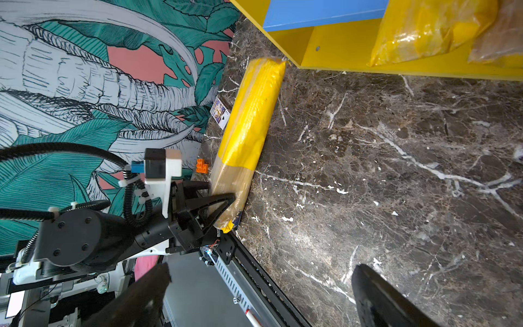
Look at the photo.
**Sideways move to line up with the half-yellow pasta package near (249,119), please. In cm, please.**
To line the gripper up with the half-yellow pasta package near (249,119), it needs to move 1.6 cm left.

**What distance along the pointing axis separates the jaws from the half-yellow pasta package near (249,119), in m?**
The approach-axis offset between the TCP and the half-yellow pasta package near (249,119) is 0.203 m.

